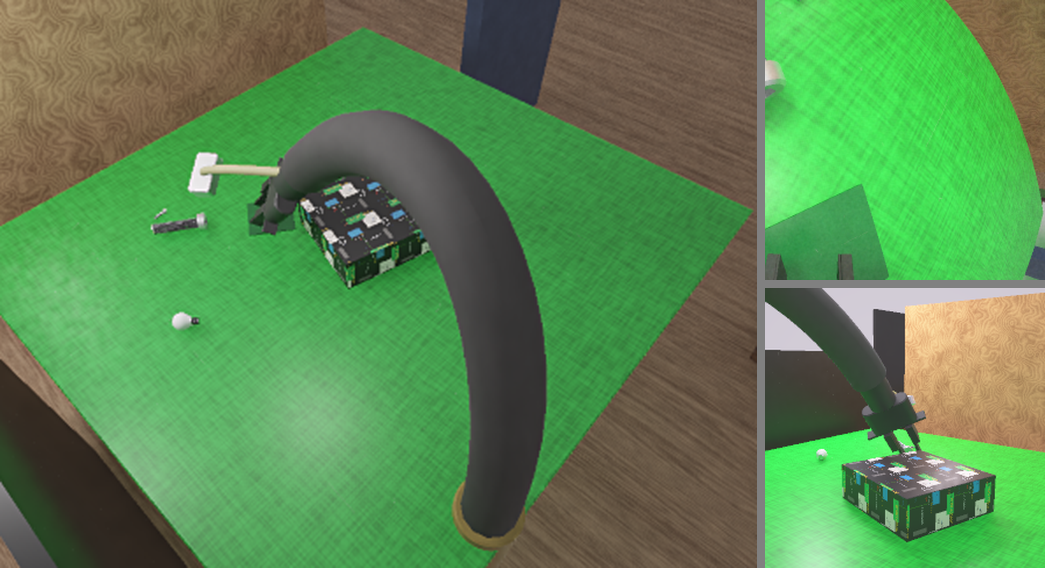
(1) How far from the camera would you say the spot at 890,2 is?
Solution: about 199 mm
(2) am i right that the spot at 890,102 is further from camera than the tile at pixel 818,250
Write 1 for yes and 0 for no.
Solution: 1
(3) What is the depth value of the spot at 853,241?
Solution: about 135 mm
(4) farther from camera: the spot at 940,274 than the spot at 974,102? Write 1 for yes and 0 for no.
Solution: 0
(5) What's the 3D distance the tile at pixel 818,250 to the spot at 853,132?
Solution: about 84 mm
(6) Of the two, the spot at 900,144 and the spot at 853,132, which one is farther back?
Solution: the spot at 900,144
